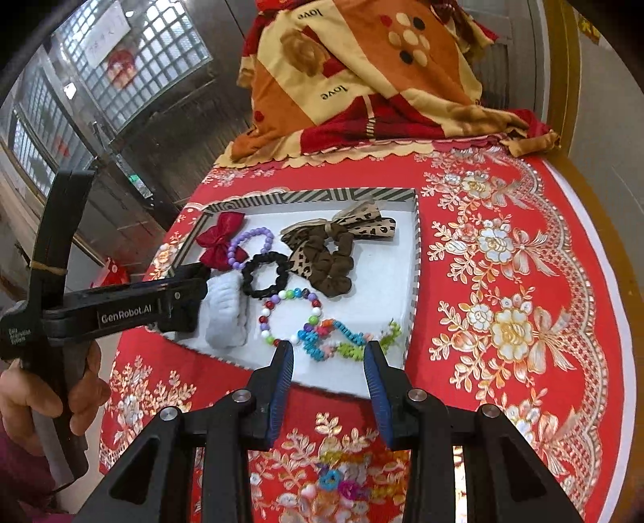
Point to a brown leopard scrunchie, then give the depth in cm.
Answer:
[328,250], 28.0 cm

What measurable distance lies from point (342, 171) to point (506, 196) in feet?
0.855

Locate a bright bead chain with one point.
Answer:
(342, 340)

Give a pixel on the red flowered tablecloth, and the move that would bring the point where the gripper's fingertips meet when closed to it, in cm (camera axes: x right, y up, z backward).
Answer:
[503,302], offset (17.7, 1.9, -7.1)

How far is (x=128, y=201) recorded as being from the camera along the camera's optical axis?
3.046 ft

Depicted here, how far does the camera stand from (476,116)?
311 millimetres

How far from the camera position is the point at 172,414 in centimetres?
6.4

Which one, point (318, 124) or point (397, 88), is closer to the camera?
point (397, 88)

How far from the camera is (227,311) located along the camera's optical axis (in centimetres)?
23.8

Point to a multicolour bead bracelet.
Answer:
[290, 318]

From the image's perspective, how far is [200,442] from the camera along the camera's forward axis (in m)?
0.063

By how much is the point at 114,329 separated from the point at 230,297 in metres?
0.153

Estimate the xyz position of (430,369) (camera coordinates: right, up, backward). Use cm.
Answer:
(9.3, -7.4, -19.5)

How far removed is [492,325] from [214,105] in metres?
0.912

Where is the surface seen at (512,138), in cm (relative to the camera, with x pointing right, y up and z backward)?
(36.2, 28.1, -31.0)

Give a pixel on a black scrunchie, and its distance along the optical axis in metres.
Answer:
[266,274], 0.298 metres

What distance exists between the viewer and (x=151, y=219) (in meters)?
1.038

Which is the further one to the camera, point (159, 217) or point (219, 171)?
point (159, 217)

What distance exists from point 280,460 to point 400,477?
109mm

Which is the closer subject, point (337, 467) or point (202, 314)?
point (337, 467)

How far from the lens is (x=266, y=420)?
7.0 centimetres

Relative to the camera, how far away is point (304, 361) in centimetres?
22.8
